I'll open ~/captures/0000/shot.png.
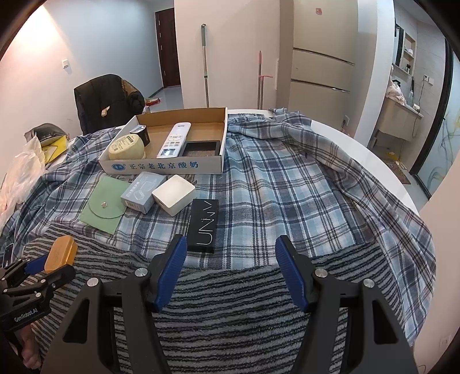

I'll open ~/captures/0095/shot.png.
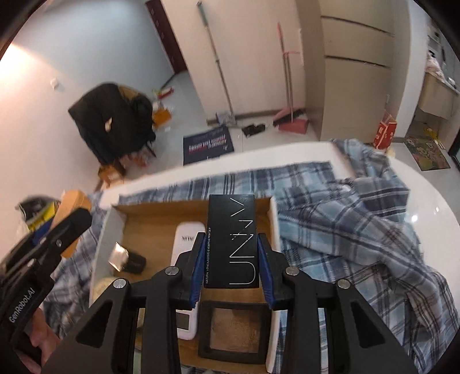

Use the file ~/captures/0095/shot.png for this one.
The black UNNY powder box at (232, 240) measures 3 centimeters across.
